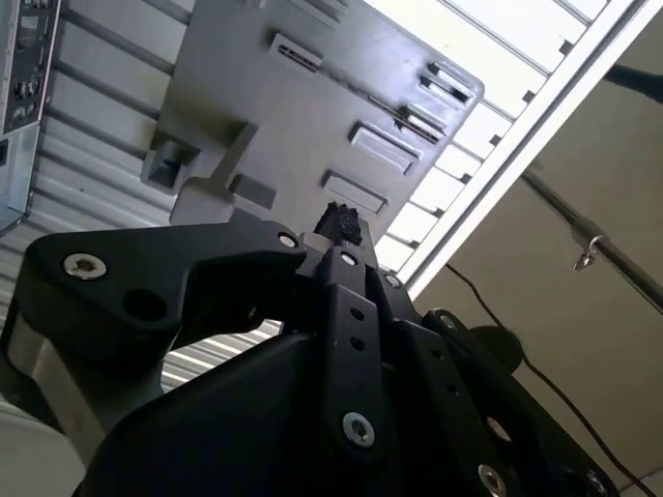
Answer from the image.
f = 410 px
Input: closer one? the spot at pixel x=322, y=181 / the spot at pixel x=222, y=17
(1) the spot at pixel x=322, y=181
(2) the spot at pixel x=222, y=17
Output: (2)
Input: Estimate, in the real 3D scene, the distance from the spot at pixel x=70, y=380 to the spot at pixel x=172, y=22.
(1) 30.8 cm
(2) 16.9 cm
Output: (1)
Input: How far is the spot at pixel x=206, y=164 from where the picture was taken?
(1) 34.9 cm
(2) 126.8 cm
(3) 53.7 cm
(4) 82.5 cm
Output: (1)
